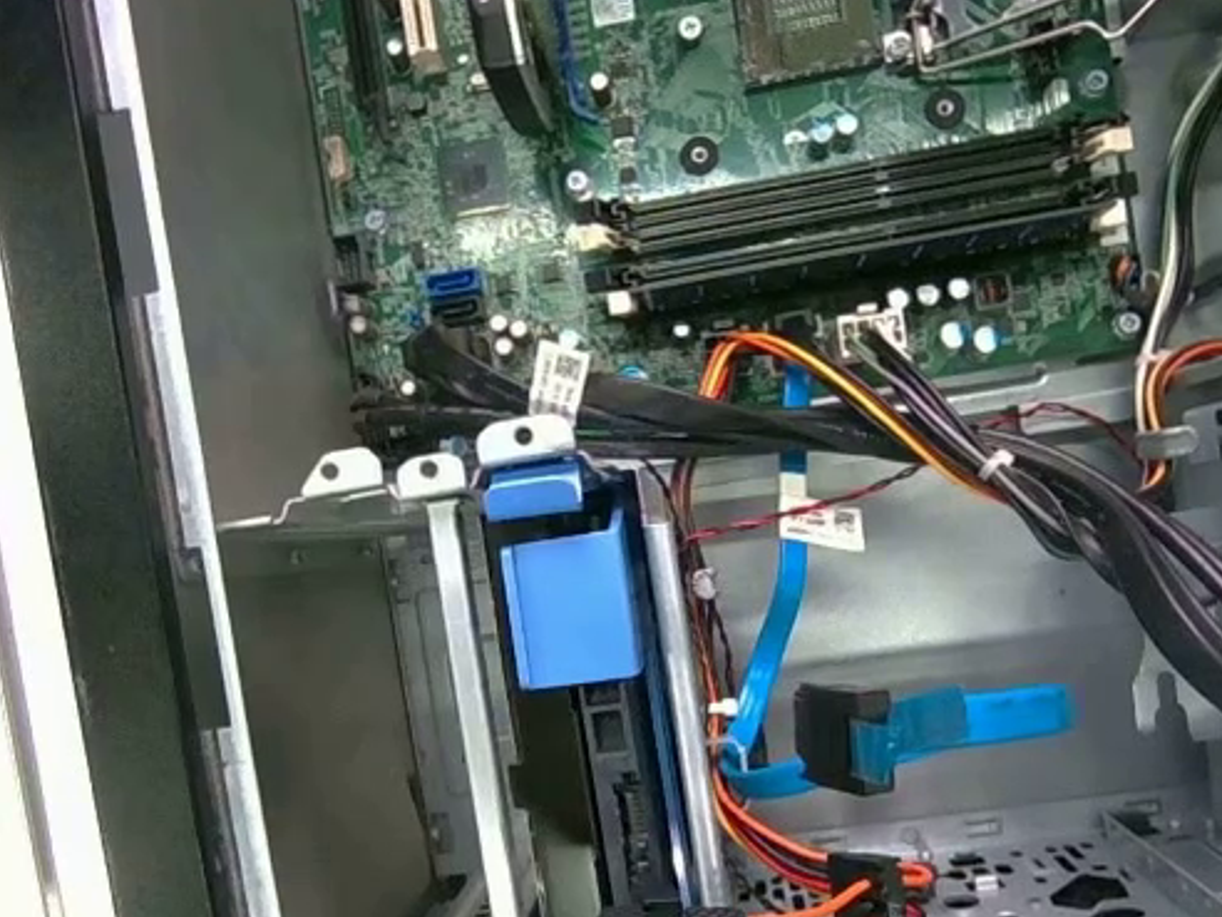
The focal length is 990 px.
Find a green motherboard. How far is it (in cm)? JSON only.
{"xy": [704, 85], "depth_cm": 30.3}
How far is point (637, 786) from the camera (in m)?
0.181
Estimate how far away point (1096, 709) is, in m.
0.316
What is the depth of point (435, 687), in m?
0.336
